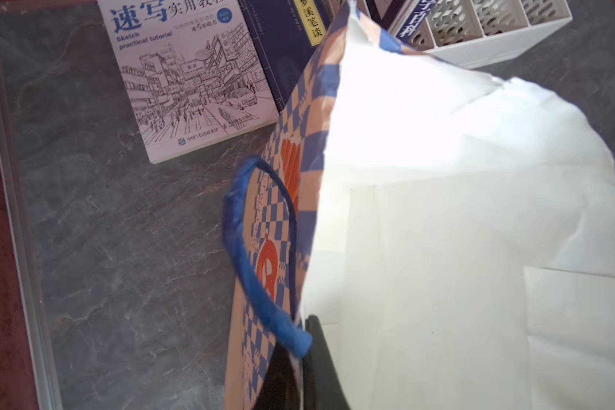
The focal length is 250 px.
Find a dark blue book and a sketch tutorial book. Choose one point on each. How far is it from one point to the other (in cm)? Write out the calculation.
Dark blue book: at (286, 36), depth: about 38.9 cm
Sketch tutorial book: at (184, 71), depth: about 35.6 cm
Difference in the image plane: about 15.9 cm
Depth difference = 38.9 - 35.6 = 3.3 cm
Total distance = sqrt(difference in the image plane^2 + depth difference^2) = sqrt(15.9^2 + 3.3^2) = 16.2 cm
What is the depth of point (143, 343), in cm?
31.8
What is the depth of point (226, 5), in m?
0.370
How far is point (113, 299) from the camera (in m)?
0.320
